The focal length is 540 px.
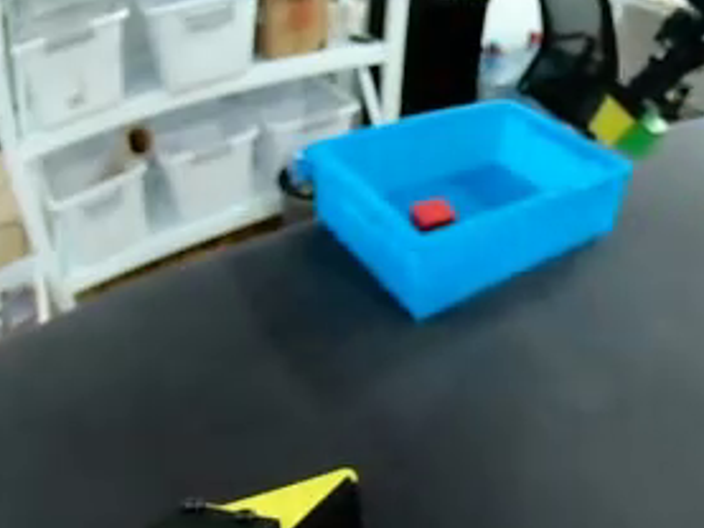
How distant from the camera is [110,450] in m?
0.299

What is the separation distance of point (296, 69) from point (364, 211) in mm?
1140

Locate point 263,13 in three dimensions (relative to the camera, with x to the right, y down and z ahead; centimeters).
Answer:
(-29.1, -66.3, 135.5)

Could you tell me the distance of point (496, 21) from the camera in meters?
2.228

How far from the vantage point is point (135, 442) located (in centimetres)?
30.4

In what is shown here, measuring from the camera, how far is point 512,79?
1966mm

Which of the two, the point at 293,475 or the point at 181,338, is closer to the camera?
the point at 293,475

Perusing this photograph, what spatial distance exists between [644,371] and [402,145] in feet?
0.951

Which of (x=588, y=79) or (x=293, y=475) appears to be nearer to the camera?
(x=293, y=475)

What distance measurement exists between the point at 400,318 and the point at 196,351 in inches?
5.81

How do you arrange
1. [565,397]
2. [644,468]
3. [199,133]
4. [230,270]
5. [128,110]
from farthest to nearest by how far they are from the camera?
[199,133], [128,110], [230,270], [565,397], [644,468]

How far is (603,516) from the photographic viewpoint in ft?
0.787

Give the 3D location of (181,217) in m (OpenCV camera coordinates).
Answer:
(-0.509, -0.134, 1.517)

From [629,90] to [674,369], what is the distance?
0.646 ft

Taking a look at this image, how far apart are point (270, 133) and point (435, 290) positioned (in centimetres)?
126.2

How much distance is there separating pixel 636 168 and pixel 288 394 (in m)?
0.483

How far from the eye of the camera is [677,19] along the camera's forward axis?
0.247m

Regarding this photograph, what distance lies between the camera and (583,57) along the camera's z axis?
1.537 m

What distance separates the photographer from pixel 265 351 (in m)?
0.359

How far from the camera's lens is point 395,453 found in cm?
29.0

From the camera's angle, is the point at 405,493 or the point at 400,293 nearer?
the point at 405,493

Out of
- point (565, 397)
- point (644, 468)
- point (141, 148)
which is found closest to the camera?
point (644, 468)

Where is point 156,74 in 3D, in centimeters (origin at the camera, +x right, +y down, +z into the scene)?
(-55.6, -48.0, 130.7)
